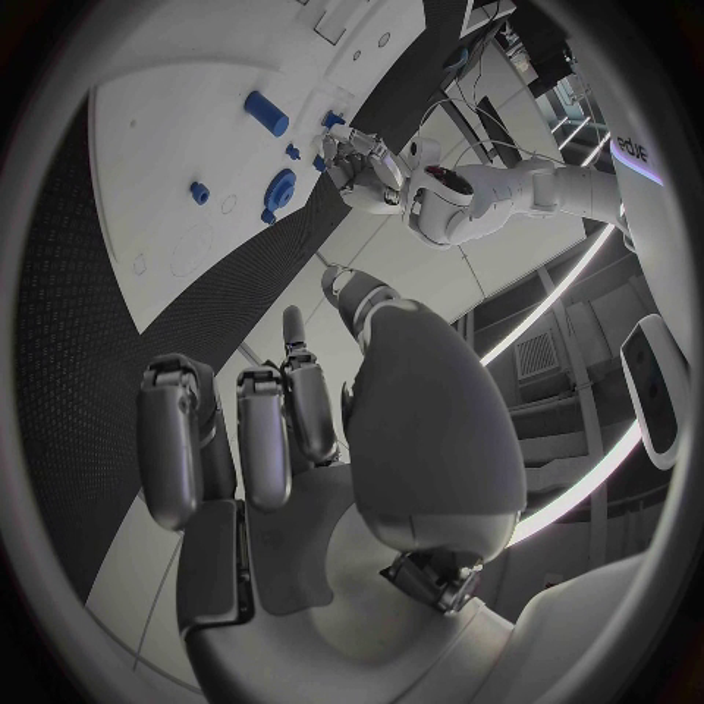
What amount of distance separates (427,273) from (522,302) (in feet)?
7.283

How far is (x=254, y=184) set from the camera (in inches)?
8.15

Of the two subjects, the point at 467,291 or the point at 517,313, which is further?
the point at 517,313

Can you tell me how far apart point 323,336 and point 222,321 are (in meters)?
0.893

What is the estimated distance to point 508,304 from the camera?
7.613ft

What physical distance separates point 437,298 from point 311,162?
1370mm

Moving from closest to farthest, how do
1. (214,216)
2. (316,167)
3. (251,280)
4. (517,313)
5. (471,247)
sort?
(214,216) → (316,167) → (251,280) → (471,247) → (517,313)

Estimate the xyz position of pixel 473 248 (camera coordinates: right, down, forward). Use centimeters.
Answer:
(95.2, -61.3, 122.7)

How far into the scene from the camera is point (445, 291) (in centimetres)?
139.2

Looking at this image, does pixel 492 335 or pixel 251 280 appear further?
pixel 492 335

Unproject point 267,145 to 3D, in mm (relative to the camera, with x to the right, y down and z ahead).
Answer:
(-89, -189, 171)

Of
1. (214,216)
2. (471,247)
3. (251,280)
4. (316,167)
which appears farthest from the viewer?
(471,247)

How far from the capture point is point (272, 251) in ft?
1.545

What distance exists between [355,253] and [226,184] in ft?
4.523

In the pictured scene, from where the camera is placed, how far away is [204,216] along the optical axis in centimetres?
16.6

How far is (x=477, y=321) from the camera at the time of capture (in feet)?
8.161

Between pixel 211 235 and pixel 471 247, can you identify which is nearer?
pixel 211 235

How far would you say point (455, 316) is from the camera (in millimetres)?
1414

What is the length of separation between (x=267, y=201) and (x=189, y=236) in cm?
12.9

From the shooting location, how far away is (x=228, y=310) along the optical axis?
44.7cm

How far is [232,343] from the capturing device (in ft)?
2.257

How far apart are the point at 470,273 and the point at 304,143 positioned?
1496 mm

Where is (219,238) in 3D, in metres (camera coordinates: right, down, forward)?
(-0.170, -0.122, 0.220)
